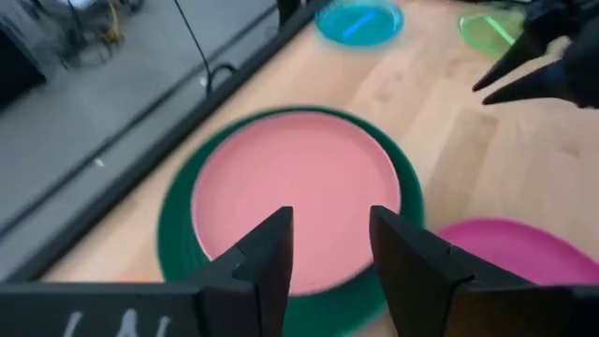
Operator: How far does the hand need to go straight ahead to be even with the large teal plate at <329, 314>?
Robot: 0.096 metres.
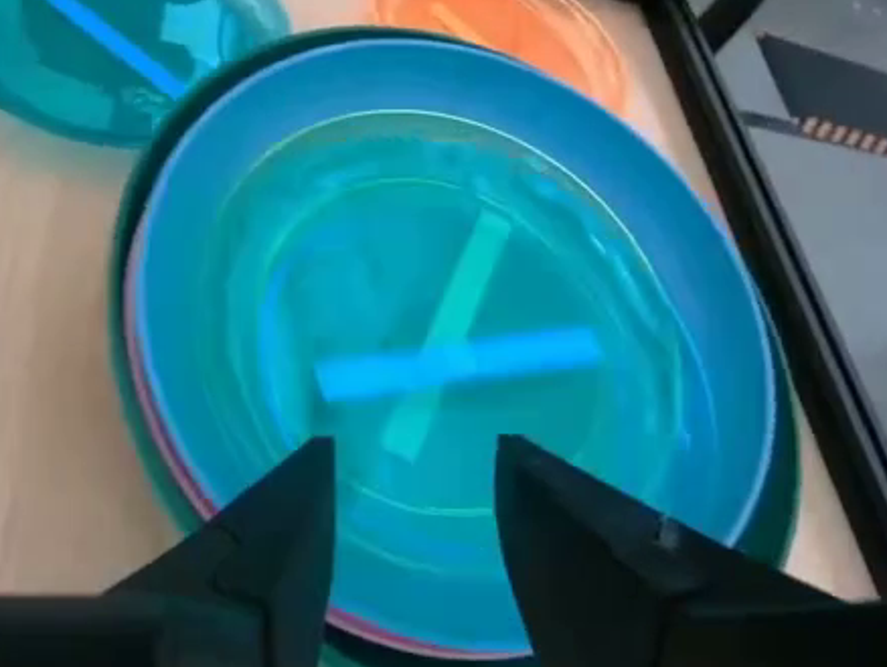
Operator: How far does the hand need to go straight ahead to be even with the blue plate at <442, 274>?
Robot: 0.116 metres.
